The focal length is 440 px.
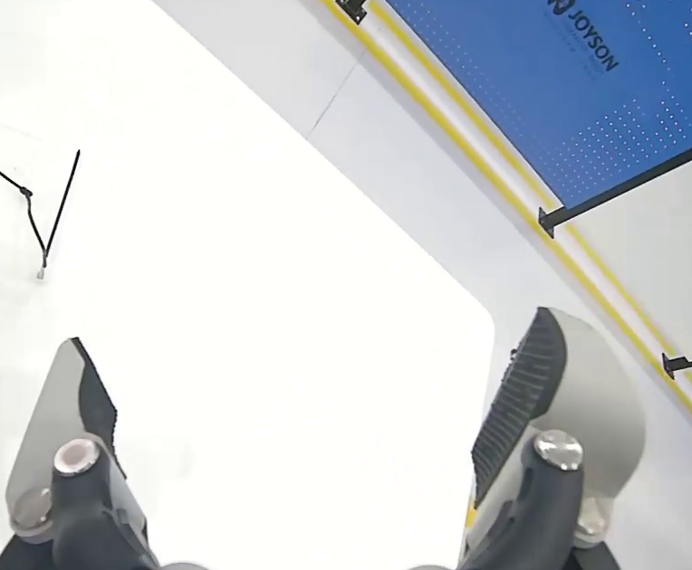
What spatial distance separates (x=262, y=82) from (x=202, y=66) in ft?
2.338

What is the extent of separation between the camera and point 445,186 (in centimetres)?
169.8

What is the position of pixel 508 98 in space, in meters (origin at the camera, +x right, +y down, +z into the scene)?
(0.641, -0.734, 1.707)

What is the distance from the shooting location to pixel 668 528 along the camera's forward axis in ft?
6.748

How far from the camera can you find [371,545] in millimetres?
403

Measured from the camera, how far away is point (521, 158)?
1939 mm

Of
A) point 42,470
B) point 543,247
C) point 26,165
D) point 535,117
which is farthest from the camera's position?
point 543,247

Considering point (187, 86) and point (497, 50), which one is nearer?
point (187, 86)

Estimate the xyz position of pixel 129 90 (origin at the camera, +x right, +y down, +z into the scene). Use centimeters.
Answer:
(-21.2, -19.4, 42.4)

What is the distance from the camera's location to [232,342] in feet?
1.305

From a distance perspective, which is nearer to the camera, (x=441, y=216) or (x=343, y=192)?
(x=343, y=192)

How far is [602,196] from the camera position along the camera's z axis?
2.040 metres

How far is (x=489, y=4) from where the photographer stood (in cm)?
144.2

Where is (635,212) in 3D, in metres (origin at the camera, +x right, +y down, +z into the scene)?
(1.420, -0.361, 2.150)

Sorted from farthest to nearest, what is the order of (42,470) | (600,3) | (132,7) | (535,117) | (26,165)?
1. (535,117)
2. (600,3)
3. (132,7)
4. (26,165)
5. (42,470)

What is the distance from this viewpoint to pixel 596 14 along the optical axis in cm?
144.4

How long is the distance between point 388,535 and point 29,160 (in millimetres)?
452

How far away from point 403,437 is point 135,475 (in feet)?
0.859

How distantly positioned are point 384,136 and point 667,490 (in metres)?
2.224

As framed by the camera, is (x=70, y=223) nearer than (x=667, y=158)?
Yes

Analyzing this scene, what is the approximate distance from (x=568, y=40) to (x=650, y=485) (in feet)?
6.634

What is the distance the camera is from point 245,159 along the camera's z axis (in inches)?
18.86

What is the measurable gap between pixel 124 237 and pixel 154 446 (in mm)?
173
